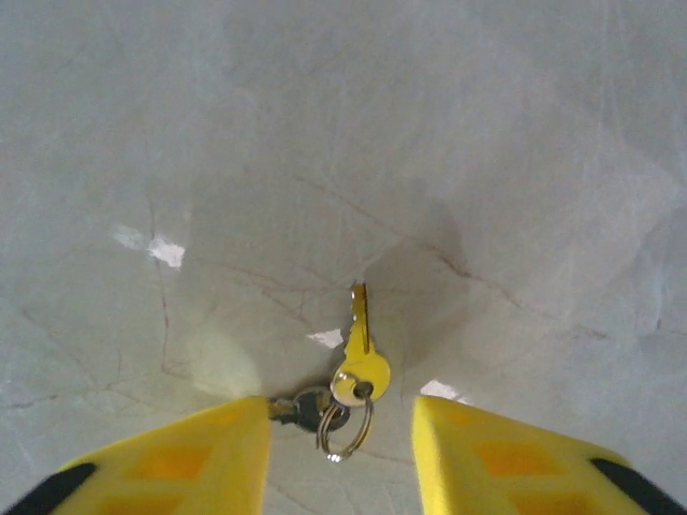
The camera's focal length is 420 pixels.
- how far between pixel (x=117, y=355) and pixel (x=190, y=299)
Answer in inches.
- It's about 0.9 in.
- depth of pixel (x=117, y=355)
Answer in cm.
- It's roughly 9.1 cm from the lens.
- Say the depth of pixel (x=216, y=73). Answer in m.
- That's 0.070 m.
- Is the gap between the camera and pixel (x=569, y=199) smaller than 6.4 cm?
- No
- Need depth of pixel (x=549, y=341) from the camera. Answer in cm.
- About 9.5 cm from the camera.
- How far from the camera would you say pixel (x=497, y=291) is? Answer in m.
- Its depth is about 0.089 m.
